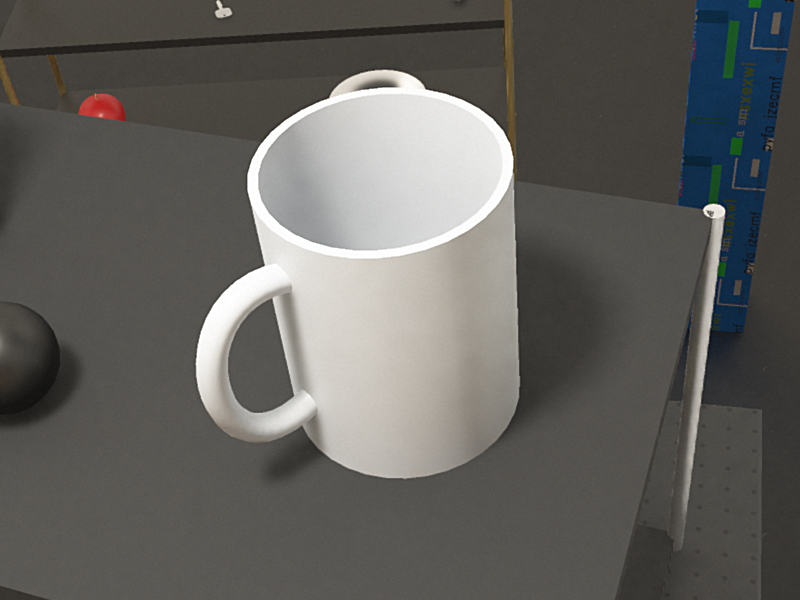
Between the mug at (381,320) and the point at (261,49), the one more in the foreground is the mug at (381,320).
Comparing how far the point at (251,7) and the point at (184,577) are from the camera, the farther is the point at (251,7).
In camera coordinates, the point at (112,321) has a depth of 0.512 m.
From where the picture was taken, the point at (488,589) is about 0.409 m away.
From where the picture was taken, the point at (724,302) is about 2.018 m away.
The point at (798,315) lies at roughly 2.080 m from the camera.
